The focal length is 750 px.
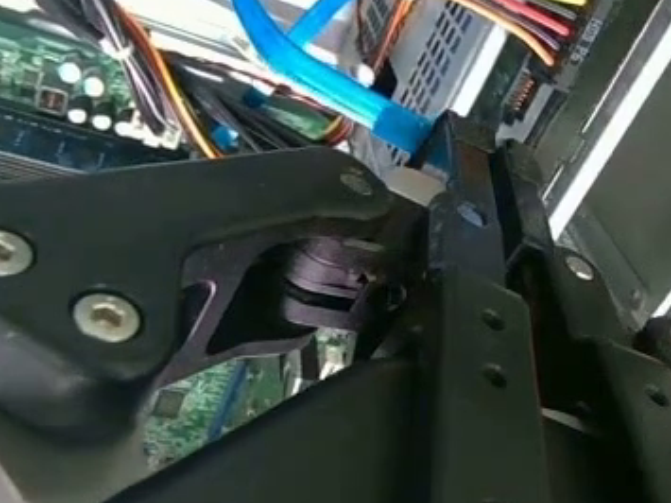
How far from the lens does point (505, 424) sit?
0.253 feet

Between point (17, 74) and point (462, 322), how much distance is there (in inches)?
10.59

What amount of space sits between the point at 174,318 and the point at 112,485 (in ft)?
0.054

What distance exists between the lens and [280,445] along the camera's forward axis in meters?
0.075

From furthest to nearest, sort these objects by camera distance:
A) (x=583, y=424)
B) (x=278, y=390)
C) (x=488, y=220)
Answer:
1. (x=278, y=390)
2. (x=488, y=220)
3. (x=583, y=424)

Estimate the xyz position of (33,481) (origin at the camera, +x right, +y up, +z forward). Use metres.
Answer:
(-0.026, -0.020, 0.069)

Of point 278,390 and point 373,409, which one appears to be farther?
point 278,390

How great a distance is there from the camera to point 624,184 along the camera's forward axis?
0.269m

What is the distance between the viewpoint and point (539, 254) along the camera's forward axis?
0.426 ft

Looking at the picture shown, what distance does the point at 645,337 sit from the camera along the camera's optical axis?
0.119 m

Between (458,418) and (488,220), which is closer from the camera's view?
(458,418)

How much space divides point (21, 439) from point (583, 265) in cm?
9.2

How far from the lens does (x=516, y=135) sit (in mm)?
186

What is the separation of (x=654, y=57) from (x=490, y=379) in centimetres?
12.5

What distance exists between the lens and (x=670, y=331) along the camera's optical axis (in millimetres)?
118

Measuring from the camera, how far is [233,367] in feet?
1.355

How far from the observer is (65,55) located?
30.3 centimetres

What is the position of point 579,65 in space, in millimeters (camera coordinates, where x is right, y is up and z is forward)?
(55, 42, 163)

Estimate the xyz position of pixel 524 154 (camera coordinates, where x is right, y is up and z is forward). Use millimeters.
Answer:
(41, 21, 157)

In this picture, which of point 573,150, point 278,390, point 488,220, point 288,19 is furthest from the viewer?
point 278,390

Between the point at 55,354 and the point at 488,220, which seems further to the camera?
the point at 488,220

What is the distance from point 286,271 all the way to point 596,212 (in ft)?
0.666
